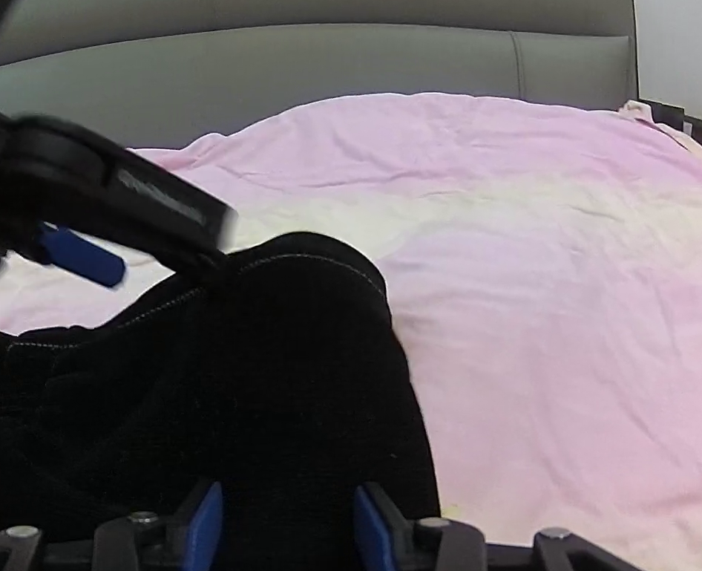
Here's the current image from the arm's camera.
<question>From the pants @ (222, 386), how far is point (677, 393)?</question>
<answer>249 mm</answer>
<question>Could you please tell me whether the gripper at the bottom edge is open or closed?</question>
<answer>It is open.</answer>
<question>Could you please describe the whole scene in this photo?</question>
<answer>A black fabric item with a line of pale stitching is in front of a bed covered with a pastel pink, cream and lilac sheet. A grey padded headboard stands behind the bed. Dark gripper parts with blue pads show at the bottom edge, and another dark mechanical part with a blue piece reaches in from the left.</answer>
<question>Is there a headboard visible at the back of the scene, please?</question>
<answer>Yes, there is a headboard at the back.</answer>
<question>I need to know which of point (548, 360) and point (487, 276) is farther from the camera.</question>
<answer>point (487, 276)</answer>
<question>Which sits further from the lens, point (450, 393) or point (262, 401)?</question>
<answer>point (450, 393)</answer>
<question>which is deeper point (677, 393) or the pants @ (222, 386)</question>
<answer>point (677, 393)</answer>
